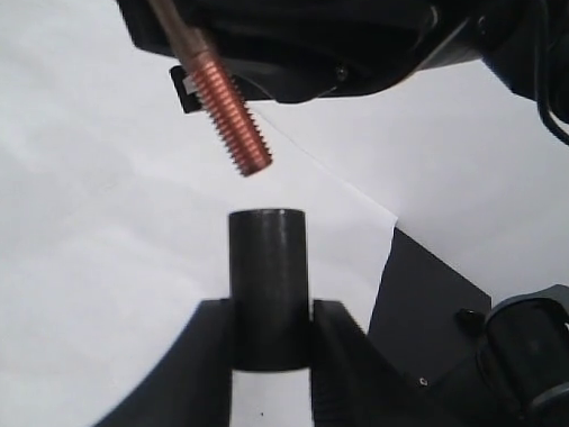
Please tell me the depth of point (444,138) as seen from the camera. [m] About 0.741 m from the camera.
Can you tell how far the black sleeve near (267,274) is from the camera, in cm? Looks like 11.7 cm.
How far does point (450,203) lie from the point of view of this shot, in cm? Close to 77.8 cm.
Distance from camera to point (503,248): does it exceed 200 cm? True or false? False.
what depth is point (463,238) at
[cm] That's 79.5 cm.
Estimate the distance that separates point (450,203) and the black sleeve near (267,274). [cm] Best guess: 70.1 cm.
